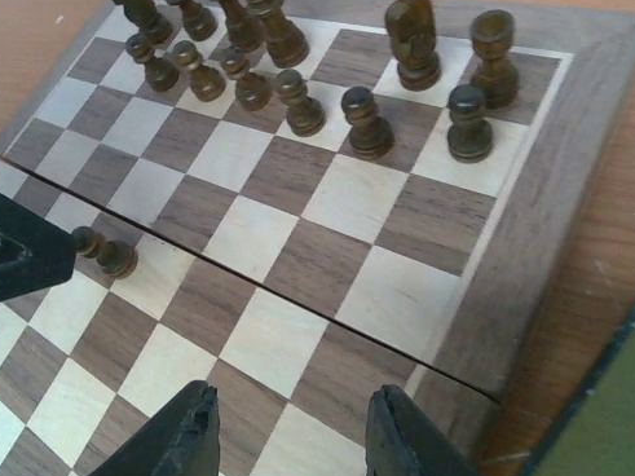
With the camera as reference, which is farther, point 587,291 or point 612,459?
point 587,291

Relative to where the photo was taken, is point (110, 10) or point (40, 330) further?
point (110, 10)

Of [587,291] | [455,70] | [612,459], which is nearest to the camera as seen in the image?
[612,459]

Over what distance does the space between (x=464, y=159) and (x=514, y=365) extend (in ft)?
0.227

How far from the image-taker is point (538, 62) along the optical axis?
184 mm

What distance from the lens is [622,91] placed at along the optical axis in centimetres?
17.0

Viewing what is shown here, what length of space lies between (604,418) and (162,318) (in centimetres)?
14.8

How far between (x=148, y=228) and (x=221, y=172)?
3.9 centimetres

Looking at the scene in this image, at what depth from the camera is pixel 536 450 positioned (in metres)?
0.148

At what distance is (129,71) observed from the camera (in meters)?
0.262

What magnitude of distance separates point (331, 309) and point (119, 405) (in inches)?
3.34

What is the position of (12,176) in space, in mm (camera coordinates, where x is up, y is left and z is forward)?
(32, 160, 256)

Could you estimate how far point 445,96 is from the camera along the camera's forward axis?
190mm

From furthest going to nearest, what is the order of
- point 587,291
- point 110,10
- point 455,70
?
1. point 110,10
2. point 455,70
3. point 587,291

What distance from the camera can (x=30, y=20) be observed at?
37.6 centimetres

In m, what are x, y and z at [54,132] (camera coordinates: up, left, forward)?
(0.056, 0.140, 0.261)

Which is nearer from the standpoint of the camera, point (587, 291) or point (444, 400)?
point (444, 400)

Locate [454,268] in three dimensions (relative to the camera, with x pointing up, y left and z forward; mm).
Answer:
(-9, -43, 161)

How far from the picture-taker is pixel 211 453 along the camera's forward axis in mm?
88

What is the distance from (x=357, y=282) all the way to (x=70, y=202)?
5.82 inches

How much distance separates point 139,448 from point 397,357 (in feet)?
0.336

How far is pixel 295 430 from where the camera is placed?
0.155 m

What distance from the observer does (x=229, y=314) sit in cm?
18.0
